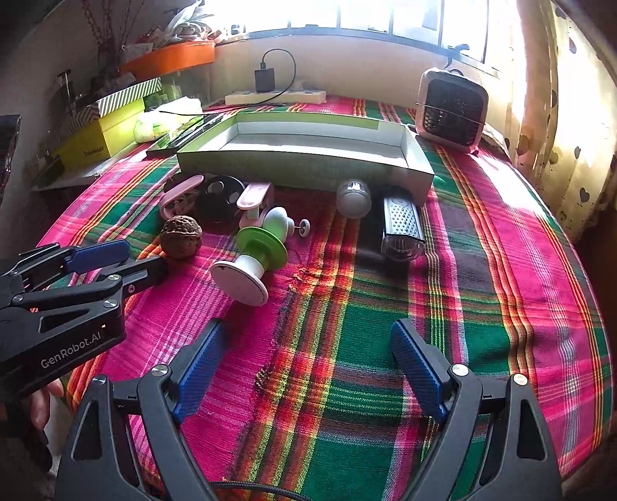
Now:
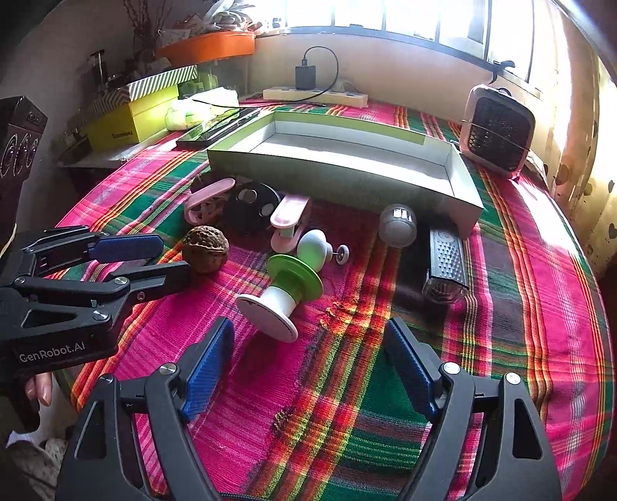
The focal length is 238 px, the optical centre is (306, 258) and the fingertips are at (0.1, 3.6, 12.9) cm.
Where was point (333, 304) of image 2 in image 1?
[299, 270]
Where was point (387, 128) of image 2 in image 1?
[344, 117]
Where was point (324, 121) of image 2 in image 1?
[284, 118]
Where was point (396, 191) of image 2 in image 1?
[351, 170]
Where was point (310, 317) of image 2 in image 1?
[279, 283]
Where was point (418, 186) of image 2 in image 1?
[370, 162]
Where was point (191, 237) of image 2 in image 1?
[168, 227]
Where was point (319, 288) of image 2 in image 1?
[284, 253]
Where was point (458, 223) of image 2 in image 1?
[411, 190]
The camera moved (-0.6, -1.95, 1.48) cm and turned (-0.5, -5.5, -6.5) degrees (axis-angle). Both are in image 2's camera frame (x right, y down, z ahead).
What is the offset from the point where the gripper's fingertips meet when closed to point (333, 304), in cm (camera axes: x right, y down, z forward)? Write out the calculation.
In image 1: (299, 270)
Lens distortion: small
With the camera's turn undone = (299, 270) rotated by (0.5, 5.5, 6.5) degrees = (321, 268)
Disparity in y = 268 - 304 = -36 px
Pixels from centre = 268 - 258 = 10 px
Depth = (focal length × move down - pixels from centre × move ahead) / disparity = (238 × (-1.95) - 10 × 1.48) / (-36) = (-464.1 - 14.8) / (-36) = -478.9 / (-36) = 13.3 cm
Right of the camera = (x - centre x) × depth / focal length = (333 - 306) × 13.3 / 238 = 1.5 cm
Down from the camera = (y - centre y) × depth / focal length = (304 - 258) × 13.3 / 238 = 2.6 cm
From the fingertips = (right, down, depth) - fingertips = (1.5, 2.6, 13.3) - (0.1, 3.6, 12.9) = (1.4, -1.0, 0.4) cm
Is that point where the fingertips would close? maybe
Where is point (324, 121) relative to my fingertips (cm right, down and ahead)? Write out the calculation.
In image 1: (284, 118)
Lens distortion: too large to triangulate
Depth ≈ 27.2 cm
Right of the camera ≈ 2.4 cm
Down from the camera ≈ -17.8 cm
From the fingertips = (right, down, depth) - fingertips = (2.4, -17.8, 27.2) - (0.1, 3.6, 12.9) = (2.3, -21.4, 14.3) cm
Is that point where the fingertips would close? no
